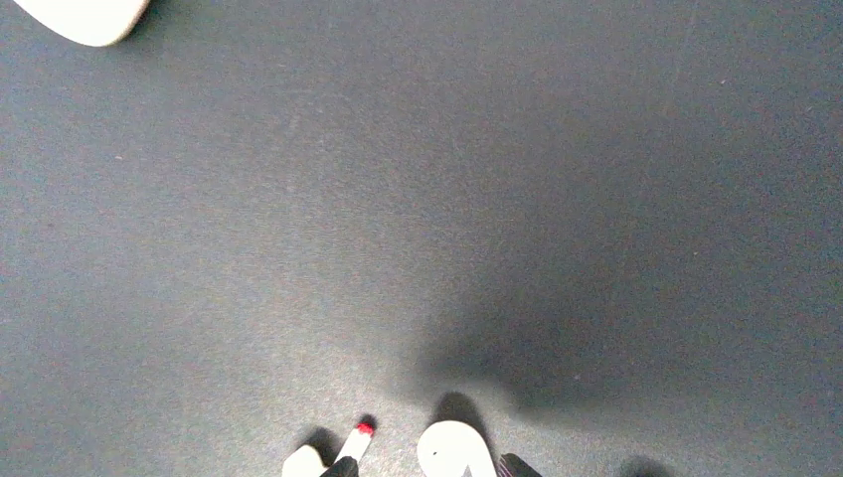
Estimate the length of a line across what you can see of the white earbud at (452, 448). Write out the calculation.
Actual size ≈ 2.0 cm
Endpoints: (418, 448), (487, 448)
Apparent size = 487 − 418 = 69 px
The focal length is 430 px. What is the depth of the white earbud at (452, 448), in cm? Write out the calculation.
Distance from the camera = focal length × actual size ÷ apparent size = 430 × 2.0 ÷ 69 = 12.5 cm
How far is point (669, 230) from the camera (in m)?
0.120
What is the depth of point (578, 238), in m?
0.124
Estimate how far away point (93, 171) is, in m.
0.158
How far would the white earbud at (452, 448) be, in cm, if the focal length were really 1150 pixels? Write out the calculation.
Distance from the camera = focal length × actual size ÷ apparent size = 1150 × 2.0 ÷ 69 = 33.3 cm
